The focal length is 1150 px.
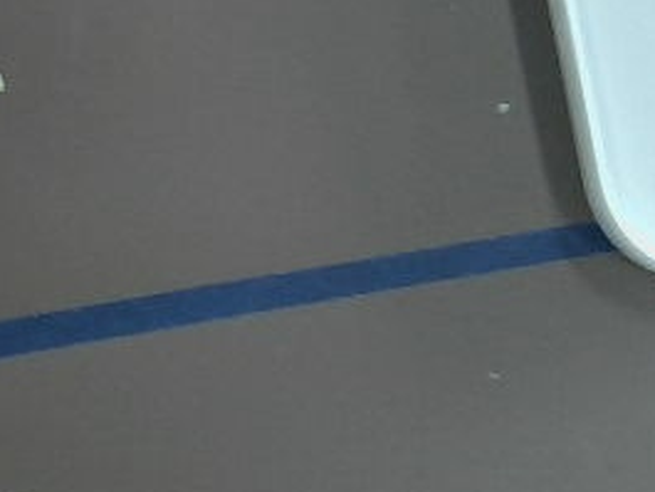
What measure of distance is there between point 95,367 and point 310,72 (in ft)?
0.331

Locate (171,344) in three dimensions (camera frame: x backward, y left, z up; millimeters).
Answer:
(-305, 41, -26)

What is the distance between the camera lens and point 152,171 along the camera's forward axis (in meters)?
0.307

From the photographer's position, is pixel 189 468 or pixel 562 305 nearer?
pixel 189 468

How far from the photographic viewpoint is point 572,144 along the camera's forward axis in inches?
13.60

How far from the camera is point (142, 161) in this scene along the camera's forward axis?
306 millimetres

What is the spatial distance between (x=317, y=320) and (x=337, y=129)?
2.12 inches

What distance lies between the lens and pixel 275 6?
12.64 inches

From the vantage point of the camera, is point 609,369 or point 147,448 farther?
point 609,369

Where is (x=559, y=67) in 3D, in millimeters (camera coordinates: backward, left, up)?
(-346, -69, 53)

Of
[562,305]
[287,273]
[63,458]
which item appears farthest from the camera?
[562,305]

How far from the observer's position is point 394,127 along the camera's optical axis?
1.079 ft

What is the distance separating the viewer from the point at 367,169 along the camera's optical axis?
0.326m

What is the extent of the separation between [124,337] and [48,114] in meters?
0.062

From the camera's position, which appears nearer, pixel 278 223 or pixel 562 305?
pixel 278 223

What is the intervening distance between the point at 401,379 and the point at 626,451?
0.237ft

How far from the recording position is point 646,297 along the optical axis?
34.9cm

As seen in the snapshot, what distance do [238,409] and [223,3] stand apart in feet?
0.366

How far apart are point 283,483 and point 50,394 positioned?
0.219ft

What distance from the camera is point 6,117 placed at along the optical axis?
0.972 feet

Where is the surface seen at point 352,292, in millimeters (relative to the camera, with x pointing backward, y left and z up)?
(-321, -7, -13)

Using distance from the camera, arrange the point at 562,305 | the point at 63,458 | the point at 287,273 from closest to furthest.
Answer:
the point at 63,458 < the point at 287,273 < the point at 562,305

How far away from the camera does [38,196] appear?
11.71 inches
